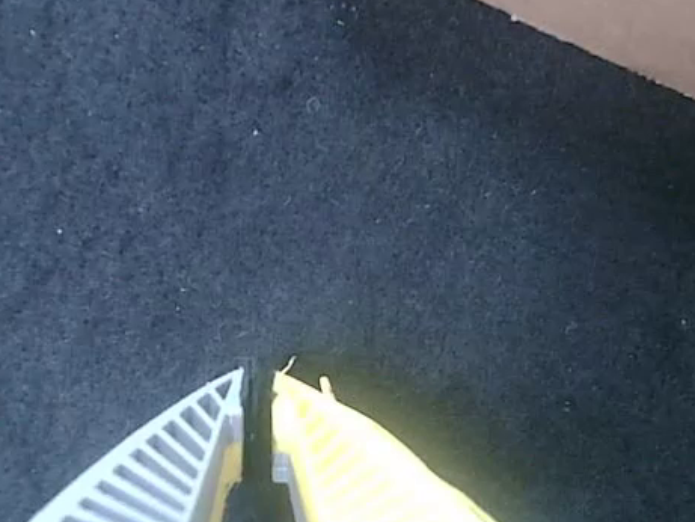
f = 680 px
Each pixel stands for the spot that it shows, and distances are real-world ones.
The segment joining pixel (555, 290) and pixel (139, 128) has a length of 9 centimetres.
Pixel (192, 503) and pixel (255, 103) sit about 8 centimetres from each other.
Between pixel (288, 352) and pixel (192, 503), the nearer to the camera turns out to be pixel (192, 503).
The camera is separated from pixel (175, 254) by 13 centimetres.
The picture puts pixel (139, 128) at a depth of 14 centimetres.
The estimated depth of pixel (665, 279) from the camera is 14 centimetres.
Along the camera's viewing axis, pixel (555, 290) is 14 centimetres out.
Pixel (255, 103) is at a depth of 14 centimetres.
